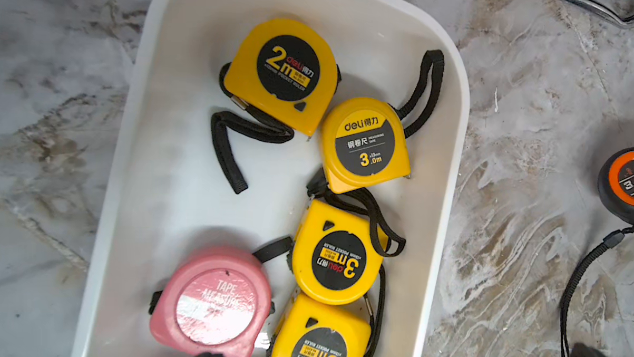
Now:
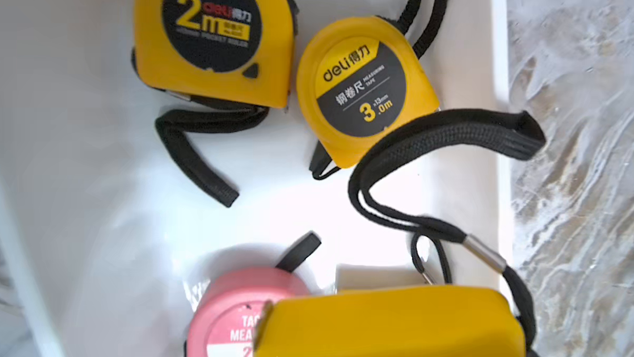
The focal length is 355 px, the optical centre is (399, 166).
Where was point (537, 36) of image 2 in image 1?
[491, 148]
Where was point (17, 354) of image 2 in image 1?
[29, 279]
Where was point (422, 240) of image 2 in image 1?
hidden
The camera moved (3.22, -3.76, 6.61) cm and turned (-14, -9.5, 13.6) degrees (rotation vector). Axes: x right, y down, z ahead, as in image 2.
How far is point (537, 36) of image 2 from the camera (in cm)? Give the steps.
Match in image 1: (491, 148)
Lens distortion: small, but non-square pixels can throw off triangulation
Depth by eye: about 19.3 cm
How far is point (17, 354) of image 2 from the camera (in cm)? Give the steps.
Match in image 1: (29, 279)
Lens distortion: small, but non-square pixels can throw off triangulation
Depth by eye: about 17.2 cm
